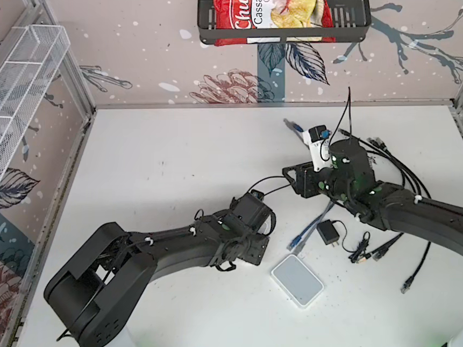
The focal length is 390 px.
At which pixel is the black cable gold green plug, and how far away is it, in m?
(372, 141), 1.142 m
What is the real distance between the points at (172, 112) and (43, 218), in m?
0.483
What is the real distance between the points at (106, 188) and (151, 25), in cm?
46.6
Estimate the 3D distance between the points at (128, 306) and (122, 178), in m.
0.642
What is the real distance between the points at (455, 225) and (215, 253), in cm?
35.9
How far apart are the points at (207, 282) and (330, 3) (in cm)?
71.2
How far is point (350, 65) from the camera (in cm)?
120.1
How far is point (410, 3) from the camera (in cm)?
104.0
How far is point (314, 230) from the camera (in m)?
0.961
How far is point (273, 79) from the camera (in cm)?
124.0
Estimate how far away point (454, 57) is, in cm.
117.4
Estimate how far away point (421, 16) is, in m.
1.077
